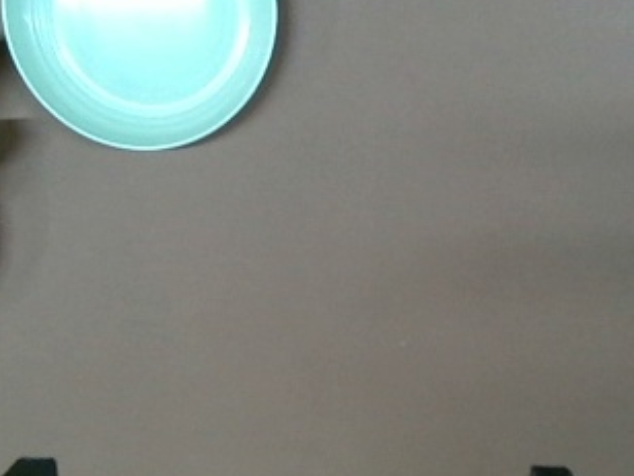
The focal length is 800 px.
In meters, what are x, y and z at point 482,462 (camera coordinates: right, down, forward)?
(0.139, 0.188, 0.671)

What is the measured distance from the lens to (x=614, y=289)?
627 mm

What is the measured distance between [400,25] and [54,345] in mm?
378

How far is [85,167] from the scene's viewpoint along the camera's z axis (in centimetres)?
62.4

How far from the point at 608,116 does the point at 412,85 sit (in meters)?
0.15

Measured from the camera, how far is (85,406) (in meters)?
0.68

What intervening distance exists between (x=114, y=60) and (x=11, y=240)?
0.556 feet

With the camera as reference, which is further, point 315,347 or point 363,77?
point 315,347

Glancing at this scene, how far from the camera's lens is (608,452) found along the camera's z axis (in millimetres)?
662

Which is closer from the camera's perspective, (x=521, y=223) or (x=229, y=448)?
(x=521, y=223)

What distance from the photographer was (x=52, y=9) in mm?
584

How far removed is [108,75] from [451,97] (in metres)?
0.26

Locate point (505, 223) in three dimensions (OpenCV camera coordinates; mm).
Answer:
(147, -11, 618)

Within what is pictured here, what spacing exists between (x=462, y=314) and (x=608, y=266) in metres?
0.12

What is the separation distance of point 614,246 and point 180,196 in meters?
0.34

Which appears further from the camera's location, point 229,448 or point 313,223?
point 229,448

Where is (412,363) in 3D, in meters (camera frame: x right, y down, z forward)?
(0.078, 0.102, 0.651)

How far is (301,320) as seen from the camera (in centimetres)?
64.7

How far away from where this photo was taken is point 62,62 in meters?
0.59

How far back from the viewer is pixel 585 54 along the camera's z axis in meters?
0.58

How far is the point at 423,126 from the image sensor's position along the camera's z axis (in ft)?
1.98
